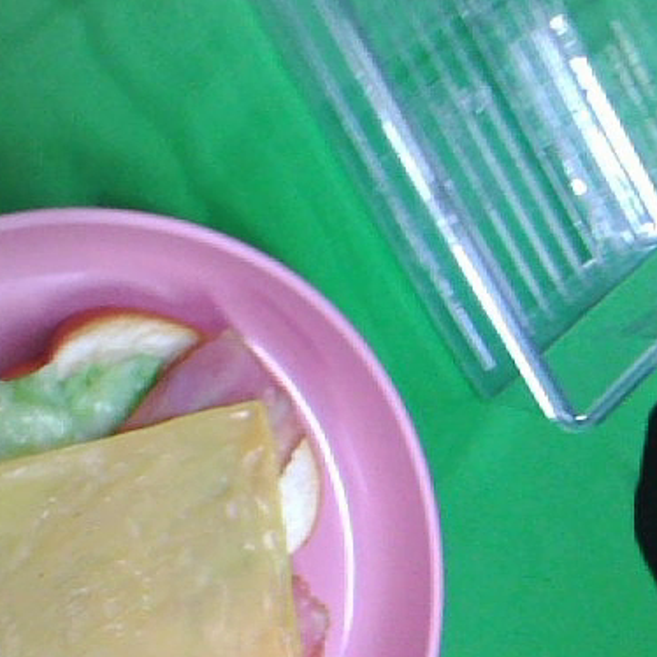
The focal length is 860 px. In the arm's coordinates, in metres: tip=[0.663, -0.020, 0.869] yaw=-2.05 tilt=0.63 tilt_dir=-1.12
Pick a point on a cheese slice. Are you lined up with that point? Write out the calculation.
Cheese slice: pixel (118, 564)
Spot straight below the gripper: (106, 410)
Gap right in the picture ≈ 0.004 m
Gap up in the picture ≈ -0.038 m
Picture right, in the arm's axes = (cos(yaw), sin(yaw)) = (cos(-2.05), sin(-2.05)) = (-0.461, -0.887)
Picture up, in the arm's axes = (-sin(yaw), cos(yaw)) = (0.887, -0.461)
Move = gap right × picture right + gap up × picture up = 0.004 × (-0.461, -0.887) + (-0.038) × (0.887, -0.461) = (-0.036, 0.014) m
Target = tip + move = (0.663, -0.020) + (-0.036, 0.014) = (0.627, -0.006) m
Distance to move = √((-0.036)² + 0.014²) = 0.039 m
Lined up (within 0.02 m)? 0.039 ≥ 0.02, so no
